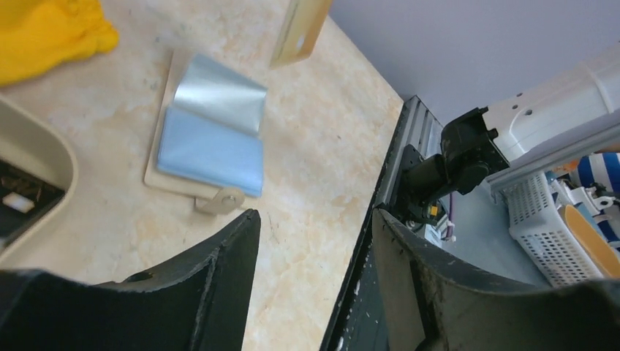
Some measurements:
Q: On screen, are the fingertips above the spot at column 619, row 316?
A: Yes
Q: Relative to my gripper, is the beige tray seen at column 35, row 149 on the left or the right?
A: Left
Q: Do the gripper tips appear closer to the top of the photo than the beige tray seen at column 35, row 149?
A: No
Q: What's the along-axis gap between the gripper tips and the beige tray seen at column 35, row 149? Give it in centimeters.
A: 5.3 cm
